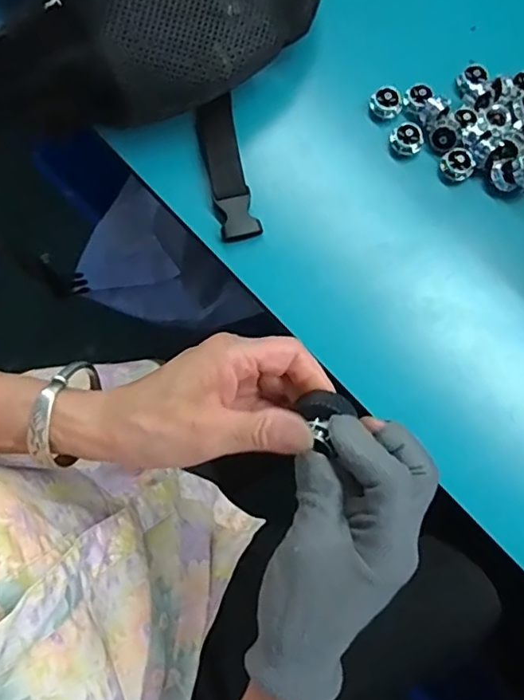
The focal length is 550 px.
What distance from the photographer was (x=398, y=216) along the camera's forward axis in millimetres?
421

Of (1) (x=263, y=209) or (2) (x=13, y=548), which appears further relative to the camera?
(1) (x=263, y=209)

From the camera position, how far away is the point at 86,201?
1.007 meters

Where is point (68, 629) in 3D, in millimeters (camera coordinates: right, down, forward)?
(-87, 126, 254)

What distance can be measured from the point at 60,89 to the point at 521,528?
0.442m

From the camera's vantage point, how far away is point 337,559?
0.262 m

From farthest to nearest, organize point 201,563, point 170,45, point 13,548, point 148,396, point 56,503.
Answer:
point 201,563, point 170,45, point 56,503, point 148,396, point 13,548

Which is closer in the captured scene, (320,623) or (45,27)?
(320,623)

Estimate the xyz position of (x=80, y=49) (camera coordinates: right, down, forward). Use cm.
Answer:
(-11.8, -19.6, 37.0)

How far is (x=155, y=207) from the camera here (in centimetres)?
74.9

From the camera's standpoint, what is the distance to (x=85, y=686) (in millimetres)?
250

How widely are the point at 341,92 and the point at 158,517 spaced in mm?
369

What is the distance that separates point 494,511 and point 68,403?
0.904 feet

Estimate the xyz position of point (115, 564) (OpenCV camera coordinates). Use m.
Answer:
(-0.084, 0.124, 0.323)

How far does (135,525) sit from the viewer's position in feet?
1.148

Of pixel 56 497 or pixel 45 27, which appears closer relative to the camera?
pixel 56 497

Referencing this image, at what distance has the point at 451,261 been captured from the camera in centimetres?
41.3

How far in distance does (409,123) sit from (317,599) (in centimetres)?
35.5

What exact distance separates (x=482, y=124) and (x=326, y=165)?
125mm

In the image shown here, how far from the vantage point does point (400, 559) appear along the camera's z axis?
260 millimetres

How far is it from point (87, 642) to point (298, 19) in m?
0.431

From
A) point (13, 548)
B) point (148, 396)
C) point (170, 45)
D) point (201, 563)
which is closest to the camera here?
point (13, 548)

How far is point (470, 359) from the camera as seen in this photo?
0.394 m
